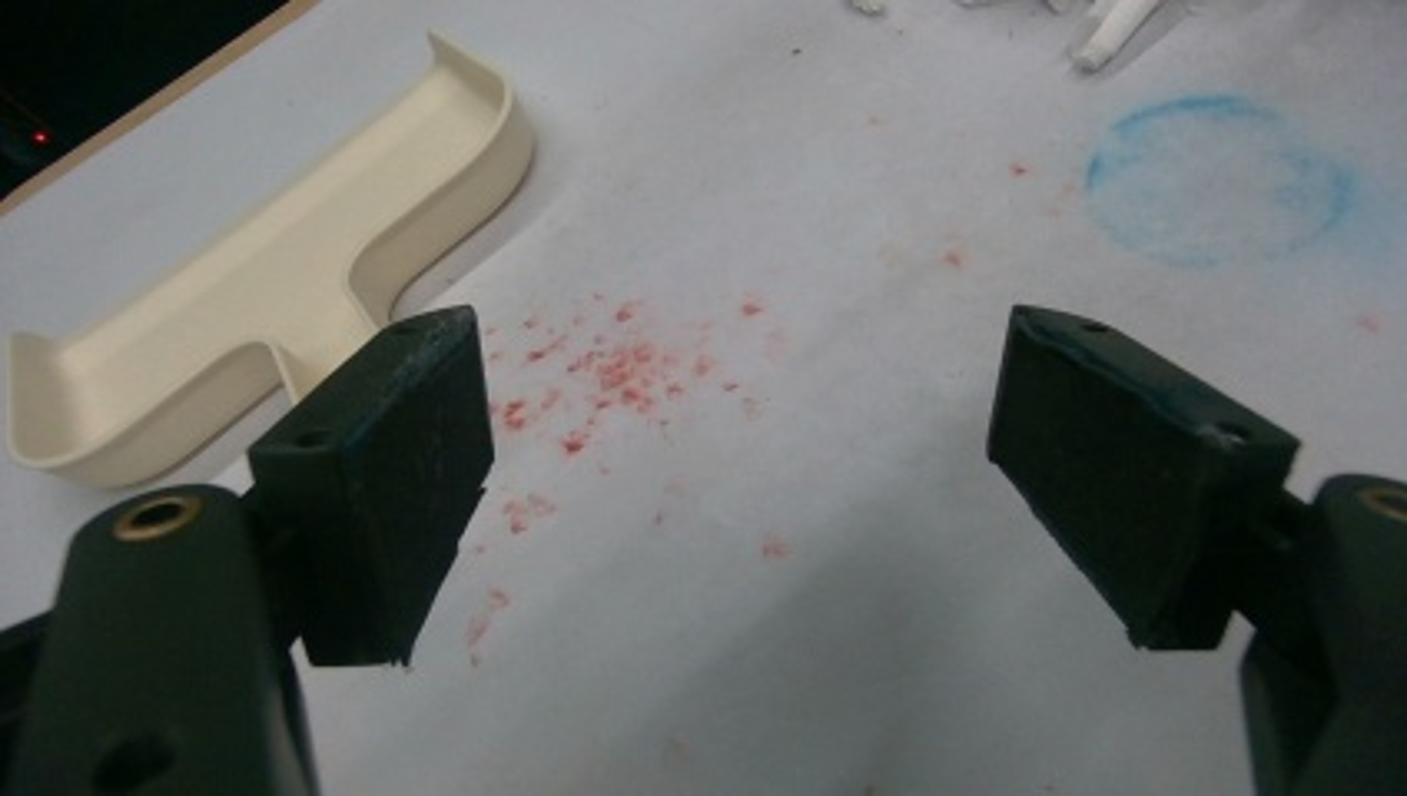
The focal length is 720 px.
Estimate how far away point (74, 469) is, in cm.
18.8
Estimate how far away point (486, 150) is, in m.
0.202
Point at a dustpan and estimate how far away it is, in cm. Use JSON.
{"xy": [283, 313], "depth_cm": 22.1}
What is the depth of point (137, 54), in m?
1.409
